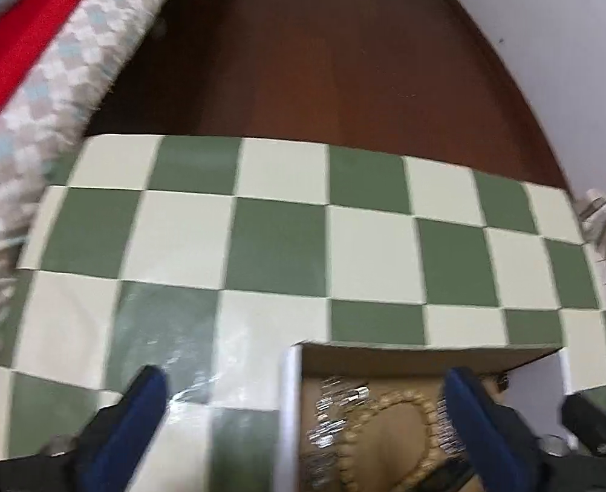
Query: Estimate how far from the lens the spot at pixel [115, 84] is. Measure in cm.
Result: 91.9 cm.
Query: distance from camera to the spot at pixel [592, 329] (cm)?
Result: 27.1 cm.
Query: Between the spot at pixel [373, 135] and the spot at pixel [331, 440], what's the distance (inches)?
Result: 34.4 in.
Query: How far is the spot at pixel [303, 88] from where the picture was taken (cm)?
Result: 100.7 cm.
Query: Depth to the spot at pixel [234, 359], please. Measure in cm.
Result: 22.0 cm.
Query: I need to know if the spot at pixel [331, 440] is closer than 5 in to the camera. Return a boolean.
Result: False
